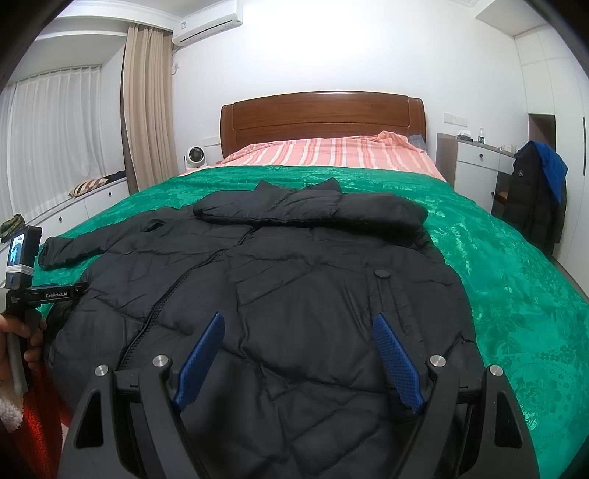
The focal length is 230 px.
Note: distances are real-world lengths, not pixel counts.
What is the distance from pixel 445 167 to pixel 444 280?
6.135 ft

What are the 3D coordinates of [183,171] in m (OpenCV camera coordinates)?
(-1.325, -0.969, 2.293)

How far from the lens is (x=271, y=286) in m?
0.187

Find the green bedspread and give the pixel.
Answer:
(515, 280)

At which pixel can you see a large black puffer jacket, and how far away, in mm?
[280,280], 194 mm

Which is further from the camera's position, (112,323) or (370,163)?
(370,163)

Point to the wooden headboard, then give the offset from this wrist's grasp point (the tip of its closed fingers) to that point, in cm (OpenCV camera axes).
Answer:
(324, 117), offset (23.8, -120.1, 154.7)

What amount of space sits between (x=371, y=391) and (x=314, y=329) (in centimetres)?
5.7

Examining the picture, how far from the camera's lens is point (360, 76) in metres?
1.492

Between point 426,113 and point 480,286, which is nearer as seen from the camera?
point 480,286

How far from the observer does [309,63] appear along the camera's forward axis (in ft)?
4.996

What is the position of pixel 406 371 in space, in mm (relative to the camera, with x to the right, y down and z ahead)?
(42, 45, 70)

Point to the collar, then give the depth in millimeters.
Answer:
(313, 211), 298 millimeters

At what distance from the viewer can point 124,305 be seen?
163mm

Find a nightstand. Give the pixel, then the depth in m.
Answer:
(475,161), 1.232 m

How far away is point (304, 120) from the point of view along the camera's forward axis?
1.725 meters

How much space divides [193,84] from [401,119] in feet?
7.166

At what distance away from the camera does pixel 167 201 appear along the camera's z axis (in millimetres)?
673

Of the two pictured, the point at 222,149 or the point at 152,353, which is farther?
the point at 222,149

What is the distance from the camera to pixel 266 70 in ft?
5.329

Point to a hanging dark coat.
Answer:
(534,198)

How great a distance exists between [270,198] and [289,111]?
179.2cm

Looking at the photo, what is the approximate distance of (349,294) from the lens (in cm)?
17.3
